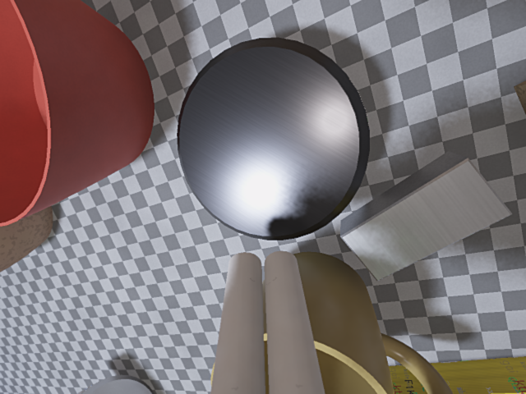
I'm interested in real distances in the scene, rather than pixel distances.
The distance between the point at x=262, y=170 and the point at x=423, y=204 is 6.8 centimeters.
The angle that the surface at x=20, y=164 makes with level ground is 79 degrees.
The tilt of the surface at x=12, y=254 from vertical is 8 degrees.
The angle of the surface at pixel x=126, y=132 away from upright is 11 degrees.
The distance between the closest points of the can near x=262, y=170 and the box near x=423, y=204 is 1.1 centimeters.
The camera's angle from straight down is 24 degrees.
